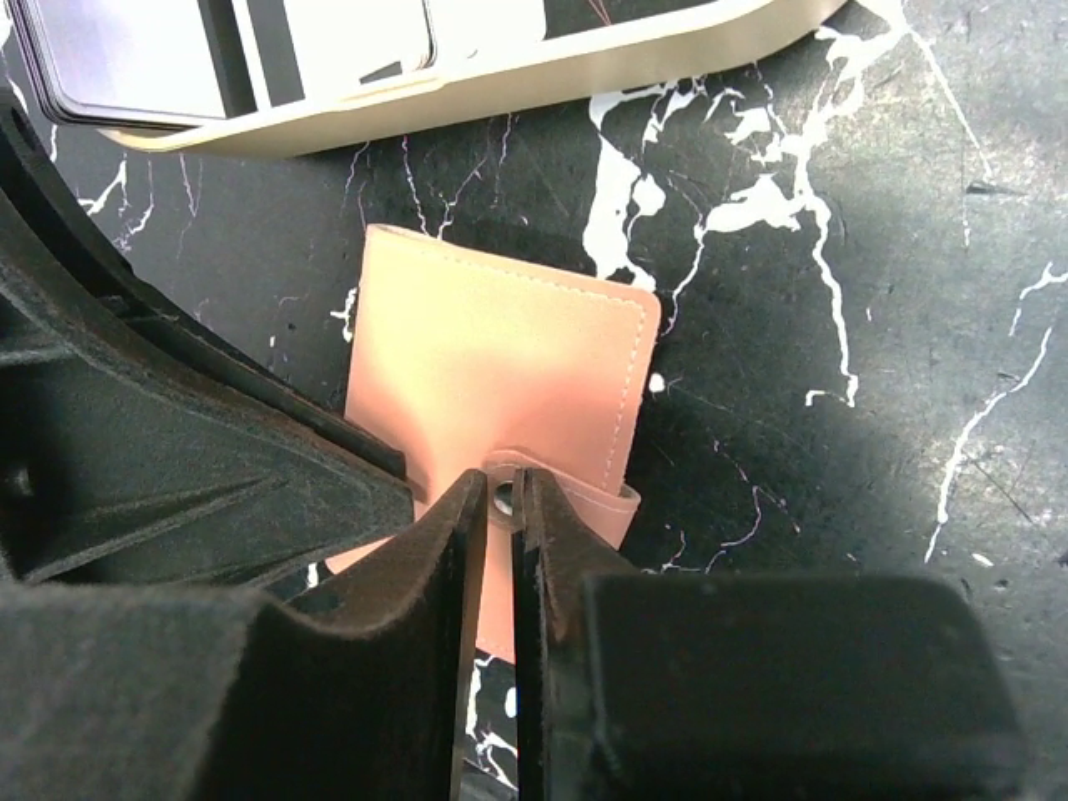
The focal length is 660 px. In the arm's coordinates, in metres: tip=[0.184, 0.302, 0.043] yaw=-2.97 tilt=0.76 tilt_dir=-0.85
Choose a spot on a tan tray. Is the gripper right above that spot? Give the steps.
Tan tray: pixel (725, 34)
Spot straight below the gripper: (520, 466)
Error right in the image ≈ 0.044 m
Error up in the image ≈ 0.085 m
Image right, in the arm's axes = (cos(yaw), sin(yaw)) = (cos(-2.97), sin(-2.97)) = (-0.985, -0.171)
Image up, in the arm's axes = (-sin(yaw), cos(yaw)) = (0.171, -0.985)
Move = error right × image right + error up × image up = 0.044 × (-0.985, -0.171) + 0.085 × (0.171, -0.985) = (-0.029, -0.091) m
New position = tip + move = (0.184, 0.302) + (-0.029, -0.091) = (0.155, 0.211) m
Distance to move = √((-0.029)² + (-0.091)²) = 0.096 m
Lined up (within 0.02 m)? 0.096 ≥ 0.02, so no
